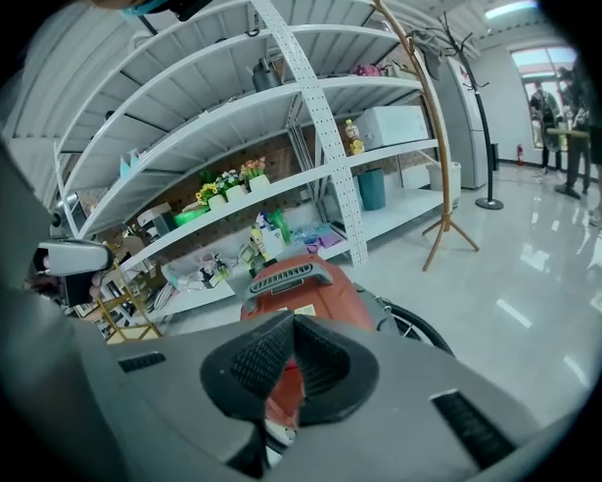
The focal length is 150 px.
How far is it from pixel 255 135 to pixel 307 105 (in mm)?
598

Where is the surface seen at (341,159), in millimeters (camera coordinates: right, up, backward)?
(194, 394, -650)

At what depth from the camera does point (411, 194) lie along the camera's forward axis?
1.119 metres

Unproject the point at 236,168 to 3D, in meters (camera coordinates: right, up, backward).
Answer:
(-0.551, 0.627, -1.132)

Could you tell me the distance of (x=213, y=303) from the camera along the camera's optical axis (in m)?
1.017

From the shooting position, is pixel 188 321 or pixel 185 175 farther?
pixel 185 175

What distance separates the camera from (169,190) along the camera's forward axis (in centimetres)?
106.8

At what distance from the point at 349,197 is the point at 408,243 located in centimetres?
54.2

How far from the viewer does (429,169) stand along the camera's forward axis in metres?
1.022

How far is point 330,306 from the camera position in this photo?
0.654 ft

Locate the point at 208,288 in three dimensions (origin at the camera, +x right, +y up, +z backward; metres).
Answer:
(-0.620, -0.317, -0.864)

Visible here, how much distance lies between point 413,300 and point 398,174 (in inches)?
54.21

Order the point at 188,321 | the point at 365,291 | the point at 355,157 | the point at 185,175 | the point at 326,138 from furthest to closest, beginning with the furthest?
the point at 185,175 → the point at 188,321 → the point at 355,157 → the point at 326,138 → the point at 365,291

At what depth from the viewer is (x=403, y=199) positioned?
1.073 metres

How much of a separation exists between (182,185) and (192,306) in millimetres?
1049

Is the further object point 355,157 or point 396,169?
point 396,169

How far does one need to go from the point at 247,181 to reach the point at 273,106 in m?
0.500

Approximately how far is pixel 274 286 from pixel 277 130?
125.5 cm

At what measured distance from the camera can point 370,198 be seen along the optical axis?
1010 millimetres

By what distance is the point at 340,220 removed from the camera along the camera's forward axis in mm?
1135

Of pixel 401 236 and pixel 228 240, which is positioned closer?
pixel 401 236

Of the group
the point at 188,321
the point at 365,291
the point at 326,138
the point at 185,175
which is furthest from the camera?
the point at 185,175

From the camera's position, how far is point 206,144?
29.08 inches
